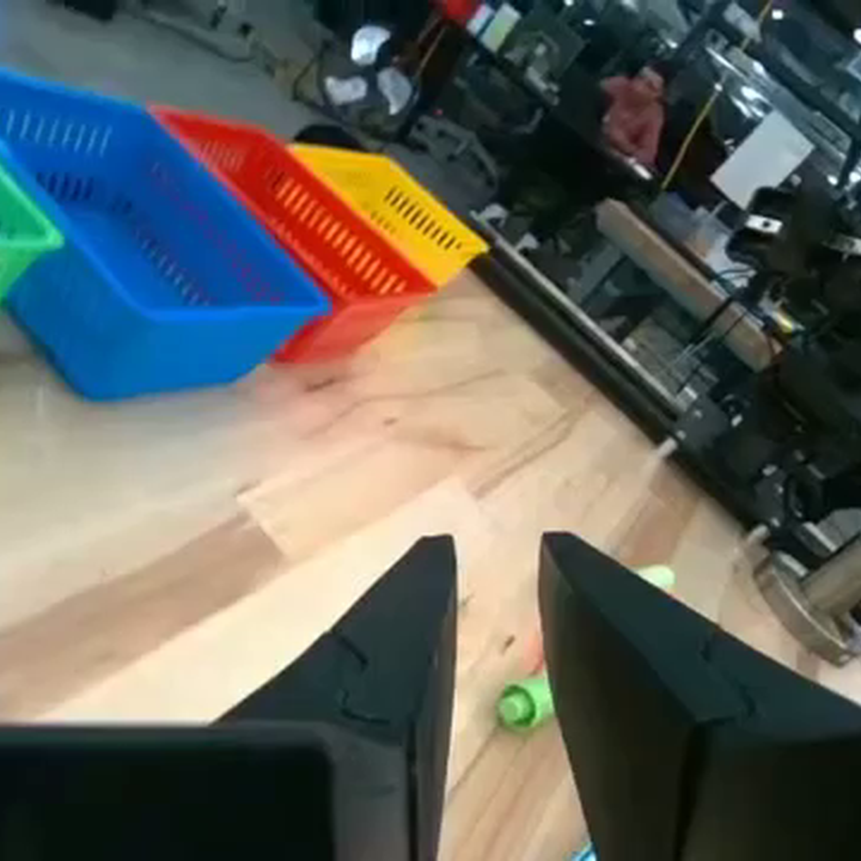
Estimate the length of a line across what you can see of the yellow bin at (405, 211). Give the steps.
Physical span ≈ 13.1 cm
Edges: (336, 149), (462, 266)
Span in pixels = √((462 - 336)² + (266 - 149)²) = 172 px
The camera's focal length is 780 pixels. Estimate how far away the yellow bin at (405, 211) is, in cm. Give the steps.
Distance = focal length · physical span / span in pixels = 780 · 13.1 / 172 = 59.4 cm
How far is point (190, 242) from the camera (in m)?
0.38
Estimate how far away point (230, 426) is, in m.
0.34
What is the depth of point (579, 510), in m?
0.50
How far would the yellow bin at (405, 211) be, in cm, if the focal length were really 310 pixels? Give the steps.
Distance = focal length · physical span / span in pixels = 310 · 13.1 / 172 = 23.6 cm
